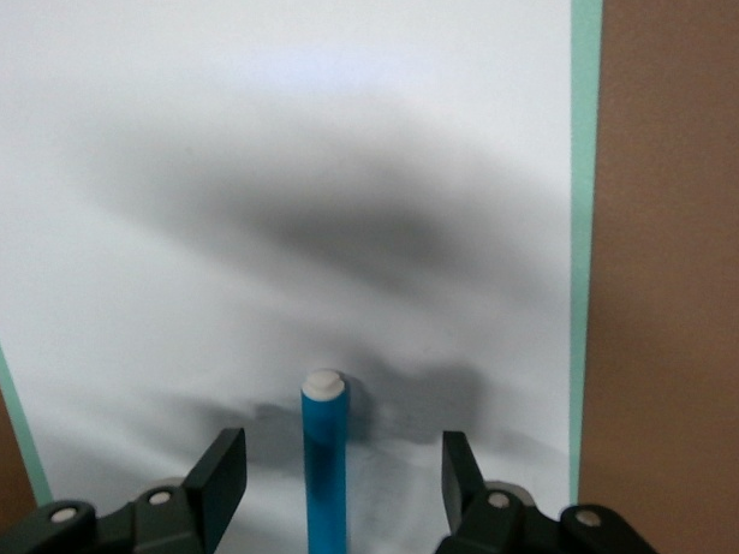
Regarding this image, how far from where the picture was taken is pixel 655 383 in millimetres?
171

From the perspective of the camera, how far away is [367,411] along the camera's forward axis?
6.94 inches

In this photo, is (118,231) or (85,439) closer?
(118,231)

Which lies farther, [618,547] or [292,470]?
[292,470]

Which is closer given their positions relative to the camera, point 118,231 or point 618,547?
point 618,547

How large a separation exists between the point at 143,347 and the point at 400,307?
97 millimetres

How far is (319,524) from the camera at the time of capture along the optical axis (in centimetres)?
17.7

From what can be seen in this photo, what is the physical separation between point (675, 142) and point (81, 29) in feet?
0.634

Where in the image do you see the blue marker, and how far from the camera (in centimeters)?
[323, 474], 17.0 centimeters

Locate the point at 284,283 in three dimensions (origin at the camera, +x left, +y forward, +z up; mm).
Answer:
(30, 165, -2)

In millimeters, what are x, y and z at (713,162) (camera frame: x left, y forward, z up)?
(-114, 151, 38)

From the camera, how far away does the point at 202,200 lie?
159 millimetres

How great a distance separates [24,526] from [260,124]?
122 millimetres

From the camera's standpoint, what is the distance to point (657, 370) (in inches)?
6.69

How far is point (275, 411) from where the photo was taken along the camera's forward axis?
0.178 m

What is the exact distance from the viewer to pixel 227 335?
17.1 centimetres

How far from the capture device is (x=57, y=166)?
15.7 centimetres

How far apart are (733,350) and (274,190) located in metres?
0.176
